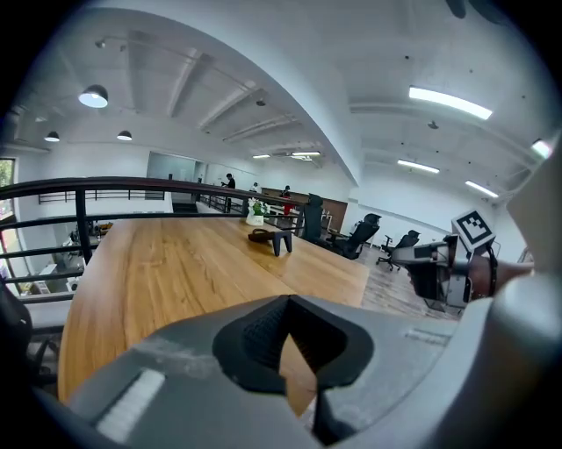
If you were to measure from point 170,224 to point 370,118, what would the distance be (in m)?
4.222

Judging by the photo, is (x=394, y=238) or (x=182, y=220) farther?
(x=394, y=238)

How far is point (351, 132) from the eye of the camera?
2622mm

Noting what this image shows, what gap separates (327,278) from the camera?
0.456 meters

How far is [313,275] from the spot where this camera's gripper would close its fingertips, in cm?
38.2

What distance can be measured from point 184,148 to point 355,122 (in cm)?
621.1

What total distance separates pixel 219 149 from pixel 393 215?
774.3 cm

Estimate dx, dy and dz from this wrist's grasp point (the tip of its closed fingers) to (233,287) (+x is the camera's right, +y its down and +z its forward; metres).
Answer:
(-0.137, 0.103, 0.202)

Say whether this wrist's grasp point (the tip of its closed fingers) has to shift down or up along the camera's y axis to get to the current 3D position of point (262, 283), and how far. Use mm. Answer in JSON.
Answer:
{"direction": "down", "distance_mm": 109}

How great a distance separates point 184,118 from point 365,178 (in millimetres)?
7451

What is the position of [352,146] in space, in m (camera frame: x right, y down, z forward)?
(1.801, -2.106, 2.895)

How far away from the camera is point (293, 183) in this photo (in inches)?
232.45

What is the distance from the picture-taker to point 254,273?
0.396 m

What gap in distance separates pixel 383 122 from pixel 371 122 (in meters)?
0.293

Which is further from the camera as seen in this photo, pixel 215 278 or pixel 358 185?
pixel 358 185

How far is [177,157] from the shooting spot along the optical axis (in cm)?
435.4

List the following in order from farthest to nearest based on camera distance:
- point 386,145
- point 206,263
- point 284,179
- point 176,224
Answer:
point 284,179, point 386,145, point 176,224, point 206,263

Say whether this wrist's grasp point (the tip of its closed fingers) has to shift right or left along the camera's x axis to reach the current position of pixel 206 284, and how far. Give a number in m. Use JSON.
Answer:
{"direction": "left", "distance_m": 0.200}

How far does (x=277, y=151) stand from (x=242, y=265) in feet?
20.586

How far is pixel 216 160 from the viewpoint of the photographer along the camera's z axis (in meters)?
5.399

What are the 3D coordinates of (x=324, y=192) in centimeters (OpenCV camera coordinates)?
(173.2, -144.4, 532.2)

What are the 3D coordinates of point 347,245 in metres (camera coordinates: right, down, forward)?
(1.055, 0.303, 2.045)

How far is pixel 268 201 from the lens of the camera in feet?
4.754

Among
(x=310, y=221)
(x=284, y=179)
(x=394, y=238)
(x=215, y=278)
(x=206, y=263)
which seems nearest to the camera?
(x=215, y=278)

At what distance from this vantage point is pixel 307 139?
14.453ft

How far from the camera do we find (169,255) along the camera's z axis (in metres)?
0.346

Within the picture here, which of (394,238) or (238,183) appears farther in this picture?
(238,183)
